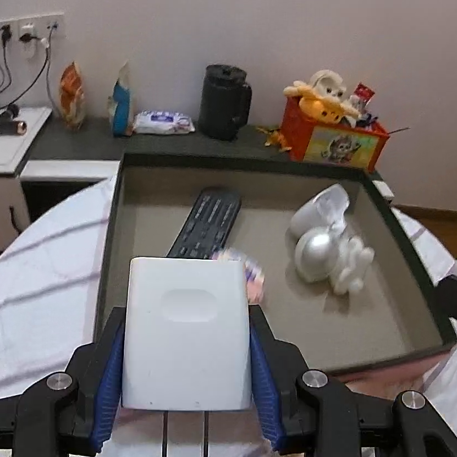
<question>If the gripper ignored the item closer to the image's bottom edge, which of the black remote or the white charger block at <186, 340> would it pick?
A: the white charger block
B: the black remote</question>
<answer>B: the black remote</answer>
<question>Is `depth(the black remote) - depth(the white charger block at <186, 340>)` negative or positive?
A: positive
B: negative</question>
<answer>A: positive</answer>
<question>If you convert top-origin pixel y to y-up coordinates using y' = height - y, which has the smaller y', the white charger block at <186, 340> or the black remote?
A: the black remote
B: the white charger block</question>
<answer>B: the white charger block</answer>
